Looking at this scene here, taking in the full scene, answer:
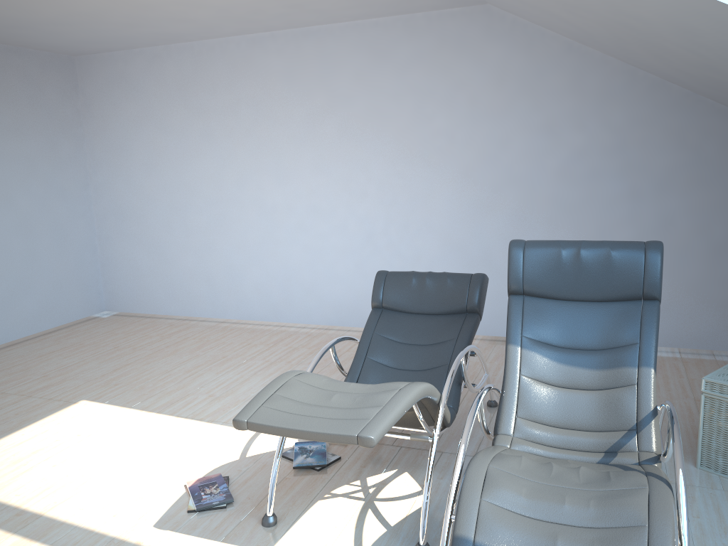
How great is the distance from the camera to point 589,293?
312cm

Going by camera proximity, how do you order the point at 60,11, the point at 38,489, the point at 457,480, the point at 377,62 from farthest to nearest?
the point at 377,62 > the point at 60,11 > the point at 38,489 > the point at 457,480

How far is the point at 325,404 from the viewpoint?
2697mm

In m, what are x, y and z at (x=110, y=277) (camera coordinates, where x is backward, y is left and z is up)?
(-7.36, 2.96, -0.05)

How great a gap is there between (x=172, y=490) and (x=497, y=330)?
3365 mm

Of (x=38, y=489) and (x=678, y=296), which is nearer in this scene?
(x=38, y=489)

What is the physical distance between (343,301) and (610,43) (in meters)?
3.31

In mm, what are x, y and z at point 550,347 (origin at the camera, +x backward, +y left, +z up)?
(-3073, -910, -362)

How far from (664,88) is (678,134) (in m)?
0.37

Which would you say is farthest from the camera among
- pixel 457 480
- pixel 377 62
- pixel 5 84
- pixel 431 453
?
pixel 5 84

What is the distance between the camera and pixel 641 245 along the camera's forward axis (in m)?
3.05

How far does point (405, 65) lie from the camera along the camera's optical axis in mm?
5658

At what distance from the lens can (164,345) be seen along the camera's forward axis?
20.0ft

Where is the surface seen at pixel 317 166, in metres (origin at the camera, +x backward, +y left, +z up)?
(-6.15, 0.45, 1.04)

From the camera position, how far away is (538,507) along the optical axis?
7.12 ft

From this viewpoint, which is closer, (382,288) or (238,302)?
(382,288)

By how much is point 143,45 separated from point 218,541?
5.34 meters

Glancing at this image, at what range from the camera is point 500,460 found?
2.44 meters

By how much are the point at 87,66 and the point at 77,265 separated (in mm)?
2199

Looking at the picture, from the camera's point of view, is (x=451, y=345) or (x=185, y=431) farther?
(x=185, y=431)

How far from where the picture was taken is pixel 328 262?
6298 millimetres

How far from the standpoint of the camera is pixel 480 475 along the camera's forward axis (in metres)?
2.31

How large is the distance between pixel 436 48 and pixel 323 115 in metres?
1.22
